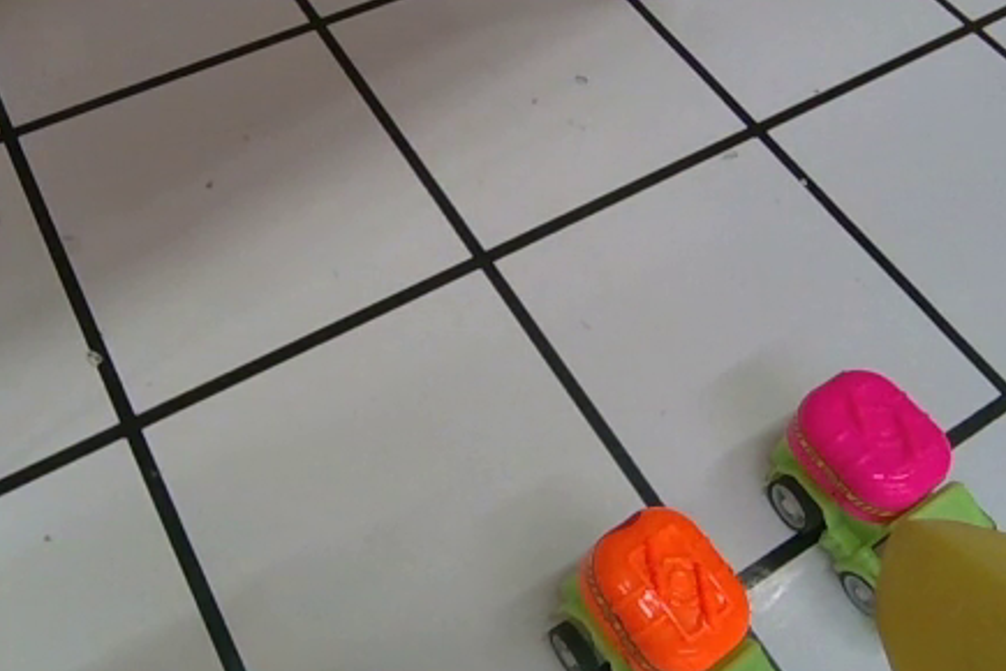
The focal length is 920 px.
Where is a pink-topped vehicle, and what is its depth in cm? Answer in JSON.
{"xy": [863, 461], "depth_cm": 18.9}
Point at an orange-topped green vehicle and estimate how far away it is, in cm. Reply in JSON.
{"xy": [653, 611], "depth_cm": 16.8}
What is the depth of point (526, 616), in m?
0.200
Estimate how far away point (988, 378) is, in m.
0.238
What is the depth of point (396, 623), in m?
0.197
